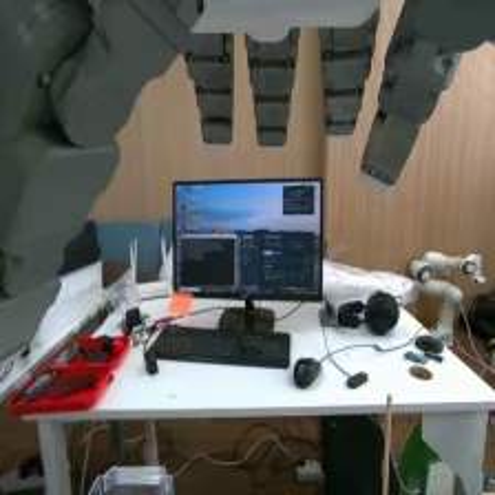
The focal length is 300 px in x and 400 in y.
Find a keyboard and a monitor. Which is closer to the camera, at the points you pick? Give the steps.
Keyboard: pixel (193, 343), depth ≈ 97.5 cm
Monitor: pixel (250, 241), depth ≈ 108.2 cm
Depths: 97.5 < 108.2
Closer: keyboard
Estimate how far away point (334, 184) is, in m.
2.548
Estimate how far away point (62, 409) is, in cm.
72.8
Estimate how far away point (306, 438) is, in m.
1.795
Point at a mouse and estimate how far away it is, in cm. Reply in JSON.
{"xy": [306, 370], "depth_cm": 80.5}
